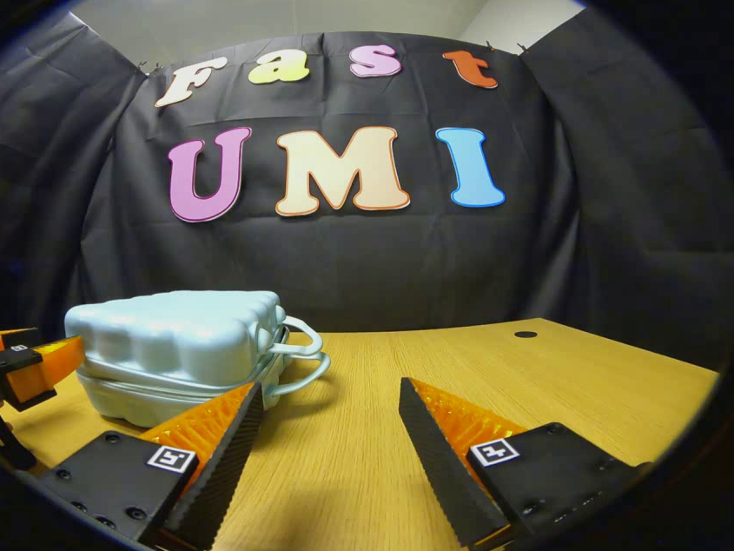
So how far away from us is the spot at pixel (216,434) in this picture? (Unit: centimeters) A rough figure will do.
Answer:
That's 8 cm.
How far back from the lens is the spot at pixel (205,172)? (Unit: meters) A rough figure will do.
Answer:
Looks like 0.76 m.
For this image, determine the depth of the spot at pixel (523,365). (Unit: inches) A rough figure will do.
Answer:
I'd estimate 16 in.
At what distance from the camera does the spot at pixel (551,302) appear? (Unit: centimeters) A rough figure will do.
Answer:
82 cm or so.
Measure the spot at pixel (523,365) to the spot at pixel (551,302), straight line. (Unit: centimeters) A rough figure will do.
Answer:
Straight line: 56 cm.
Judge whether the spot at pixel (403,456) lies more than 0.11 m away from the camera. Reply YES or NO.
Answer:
YES
